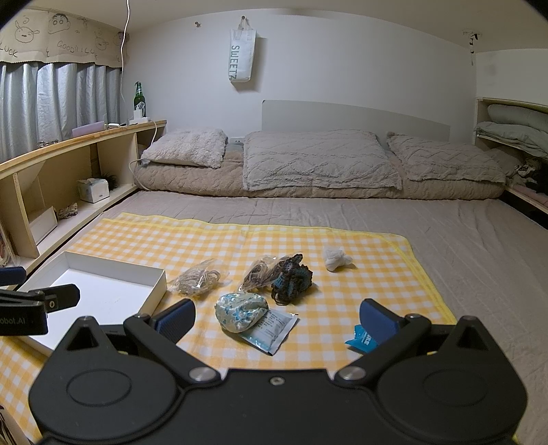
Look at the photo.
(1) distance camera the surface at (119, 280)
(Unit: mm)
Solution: About 491 millimetres.
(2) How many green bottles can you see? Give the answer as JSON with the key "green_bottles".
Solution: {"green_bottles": 1}
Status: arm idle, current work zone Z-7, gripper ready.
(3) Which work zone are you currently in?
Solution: I'm currently in work zone Z-7.
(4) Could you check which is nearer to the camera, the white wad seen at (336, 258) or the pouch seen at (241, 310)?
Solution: The pouch.
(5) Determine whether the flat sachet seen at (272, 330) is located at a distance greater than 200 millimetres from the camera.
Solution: Yes.
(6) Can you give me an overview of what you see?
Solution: I see a yellow-and-white checked cloth spread on a large greyish-beige padded surface, with several crumpled packets and wads and a white tray on it. Behind it are cushions along a pale wall, with wooden shelves and a curtained window on the left. My dark gripper fills the bottom of the view.
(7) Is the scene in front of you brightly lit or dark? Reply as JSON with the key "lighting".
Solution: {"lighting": "bright"}
